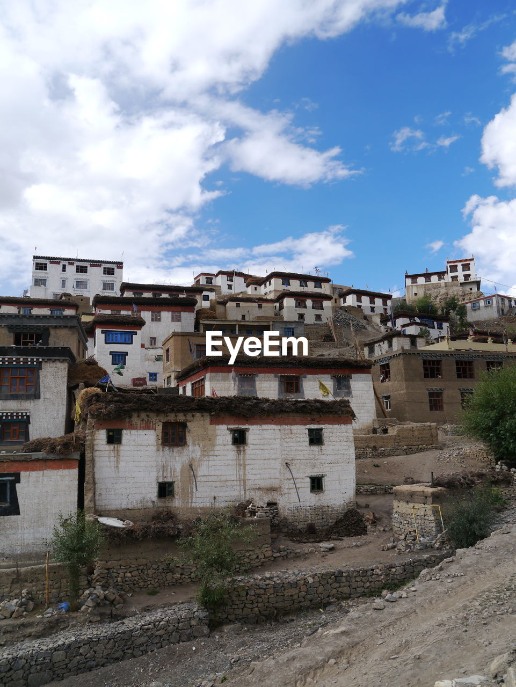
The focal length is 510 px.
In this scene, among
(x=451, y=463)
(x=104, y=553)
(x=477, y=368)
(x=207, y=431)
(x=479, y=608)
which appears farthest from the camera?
(x=477, y=368)

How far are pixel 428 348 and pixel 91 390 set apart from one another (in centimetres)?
3422

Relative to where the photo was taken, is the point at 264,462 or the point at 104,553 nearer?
the point at 104,553

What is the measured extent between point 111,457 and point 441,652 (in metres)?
15.9

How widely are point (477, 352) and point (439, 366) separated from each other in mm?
4379

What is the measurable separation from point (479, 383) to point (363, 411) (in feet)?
28.5

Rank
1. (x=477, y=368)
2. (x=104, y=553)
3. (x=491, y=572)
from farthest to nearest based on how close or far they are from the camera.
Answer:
1. (x=477, y=368)
2. (x=104, y=553)
3. (x=491, y=572)

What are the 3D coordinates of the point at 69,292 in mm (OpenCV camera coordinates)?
(-28317, -7705, 77312)

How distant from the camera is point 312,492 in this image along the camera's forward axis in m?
26.5

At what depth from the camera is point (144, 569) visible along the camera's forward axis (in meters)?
21.4

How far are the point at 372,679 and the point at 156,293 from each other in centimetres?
6081

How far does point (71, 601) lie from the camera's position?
63.9 feet

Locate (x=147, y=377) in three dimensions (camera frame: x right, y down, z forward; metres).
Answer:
(-11.40, 3.47, 53.28)

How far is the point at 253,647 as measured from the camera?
17172 mm

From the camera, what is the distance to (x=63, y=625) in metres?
18.4

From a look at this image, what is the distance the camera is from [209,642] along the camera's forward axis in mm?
17656

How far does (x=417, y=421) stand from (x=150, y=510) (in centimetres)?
2722

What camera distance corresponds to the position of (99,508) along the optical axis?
2281cm

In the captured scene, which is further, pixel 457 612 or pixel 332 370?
pixel 332 370

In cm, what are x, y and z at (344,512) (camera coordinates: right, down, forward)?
(455, 884, 2694)

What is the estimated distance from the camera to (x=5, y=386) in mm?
30469

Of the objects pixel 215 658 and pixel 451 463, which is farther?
pixel 451 463

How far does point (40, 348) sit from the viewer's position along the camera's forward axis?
31.1m
